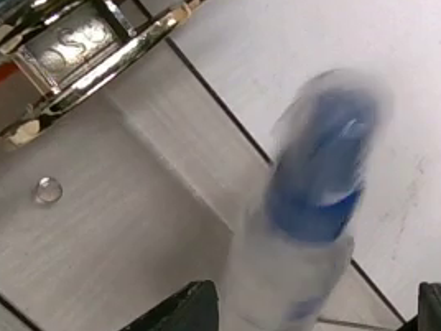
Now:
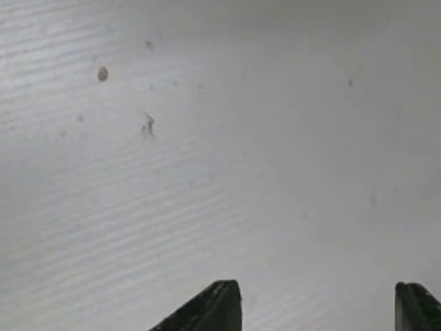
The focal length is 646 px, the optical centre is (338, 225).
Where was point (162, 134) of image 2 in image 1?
out of view
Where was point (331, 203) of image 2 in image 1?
out of view
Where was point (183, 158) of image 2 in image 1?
out of view
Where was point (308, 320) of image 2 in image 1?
out of view
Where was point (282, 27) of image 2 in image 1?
out of view
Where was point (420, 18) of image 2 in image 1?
out of view
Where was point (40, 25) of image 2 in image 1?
out of view
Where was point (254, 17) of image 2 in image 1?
out of view
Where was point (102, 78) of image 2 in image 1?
out of view
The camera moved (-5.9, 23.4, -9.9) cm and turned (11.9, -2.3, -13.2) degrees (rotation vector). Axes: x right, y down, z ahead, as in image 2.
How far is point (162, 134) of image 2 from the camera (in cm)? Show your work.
Match in image 1: out of view, so can't triangulate
Depth by eye ≈ 27.3 cm
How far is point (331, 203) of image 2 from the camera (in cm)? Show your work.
Match in image 1: out of view, so can't triangulate
Depth by eye ≈ 32.0 cm
